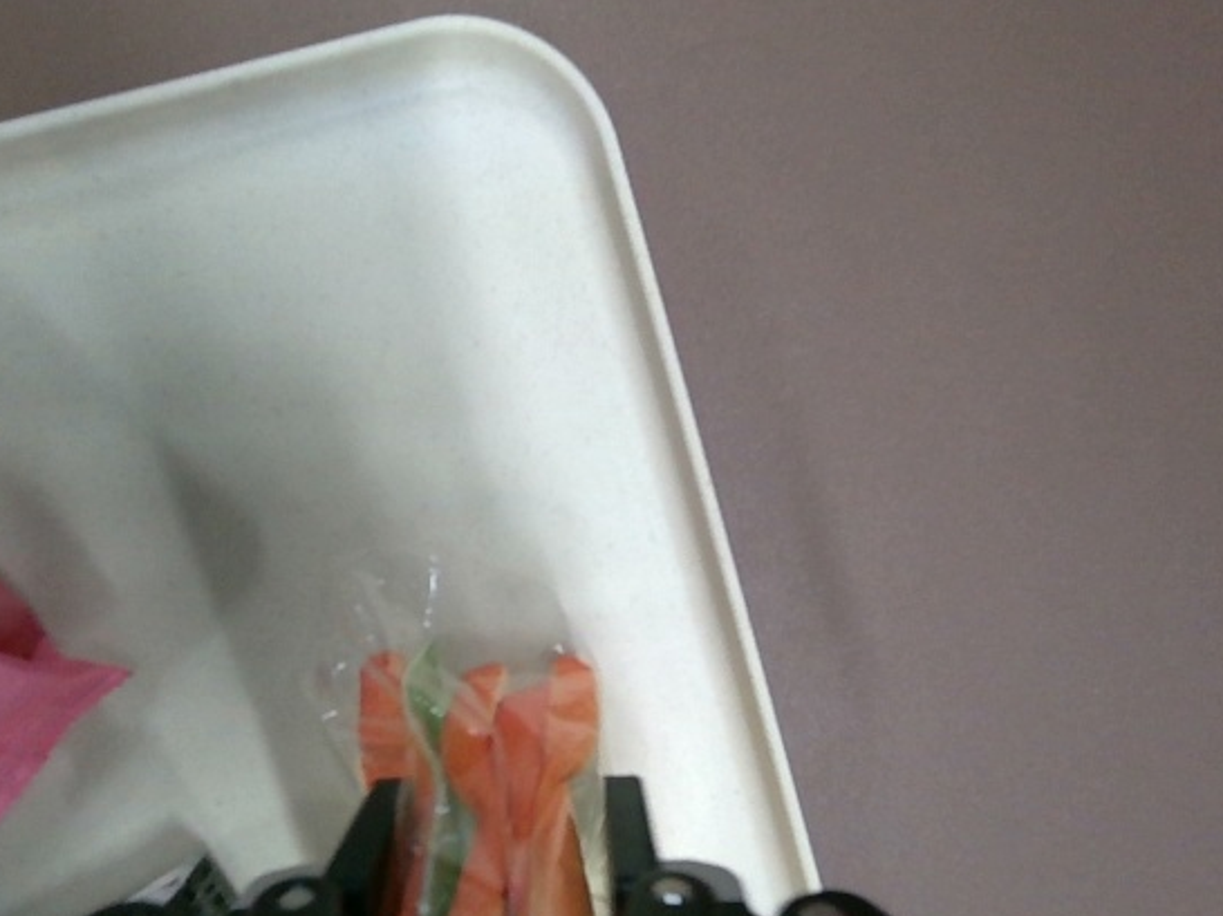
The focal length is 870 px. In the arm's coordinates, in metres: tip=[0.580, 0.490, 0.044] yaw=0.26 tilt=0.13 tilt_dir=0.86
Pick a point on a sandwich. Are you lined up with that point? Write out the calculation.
Sandwich: at (478, 843)
Where the gripper would land: (513, 815)
Offset right in the picture ~ -0.006 m
Offset up in the picture ~ 0.001 m
Picture right, in the arm's axes = (cos(yaw), sin(yaw)) = (cos(0.26), sin(0.26)) = (0.966, 0.257)
Picture up, in the arm's axes = (-sin(yaw), cos(yaw)) = (-0.257, 0.966)
Move = offset right * picture right + offset up * picture up = -0.006 * (0.966, 0.257) + 0.001 * (-0.257, 0.966) = (-0.006, -0.001) m
New position = tip + move = (0.580, 0.490) + (-0.006, -0.001) = (0.574, 0.489) m
Length of the move = sqrt((-0.006)**2 + (-0.001)**2) = 0.006 m
Lined up (within 0.02 m)? 0.006 < 0.02, so yes
